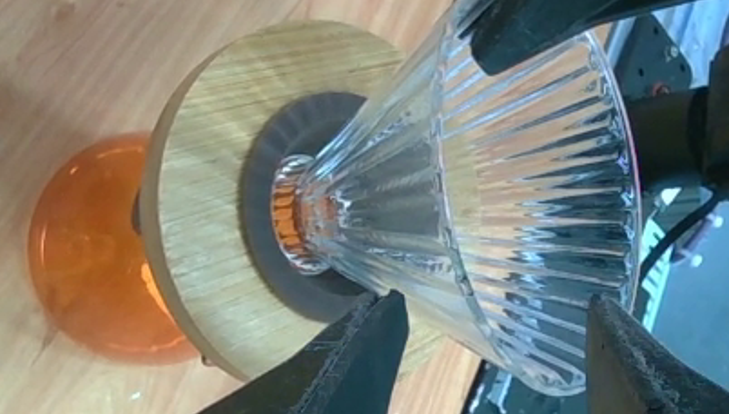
Question: how far is it the surface at 122,354 to the surface at 378,195
a: 0.180 m
b: 0.391 m
c: 1.843 m
d: 0.849 m
Answer: a: 0.180 m

Question: how far is it the surface at 314,95 to the surface at 575,64
a: 0.035 m
b: 0.067 m
Answer: b: 0.067 m

Question: how far is it the surface at 160,318 to the surface at 378,24
a: 0.183 m
b: 0.088 m
c: 0.043 m
d: 0.379 m
Answer: a: 0.183 m

Question: Which of the surface at 575,64 or the surface at 122,354 is the shorter distance from the camera?
a: the surface at 575,64
b: the surface at 122,354
Answer: a: the surface at 575,64

Question: What depth would a depth sensor at the camera report for the surface at 378,24?
a: 0.406 m
b: 0.209 m
c: 0.790 m
Answer: a: 0.406 m

Question: For the surface at 378,195 and the surface at 314,95, whose distance to the camera is larger?
a: the surface at 314,95
b: the surface at 378,195
Answer: a: the surface at 314,95

Question: Which is further into the scene, the surface at 311,278 or the surface at 160,318?
a: the surface at 311,278
b: the surface at 160,318
Answer: b: the surface at 160,318

